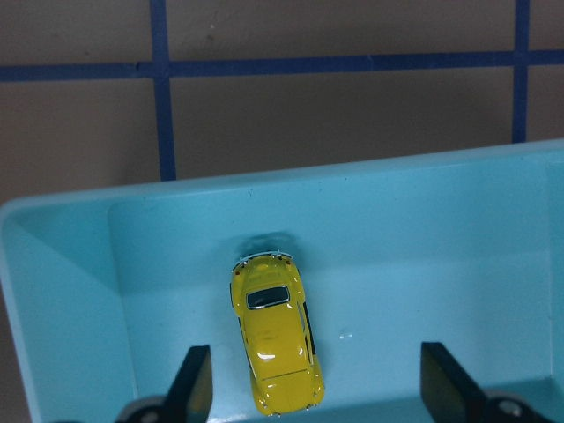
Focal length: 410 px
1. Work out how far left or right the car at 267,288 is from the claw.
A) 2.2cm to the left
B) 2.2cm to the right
A
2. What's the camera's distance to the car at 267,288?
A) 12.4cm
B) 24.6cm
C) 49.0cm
B
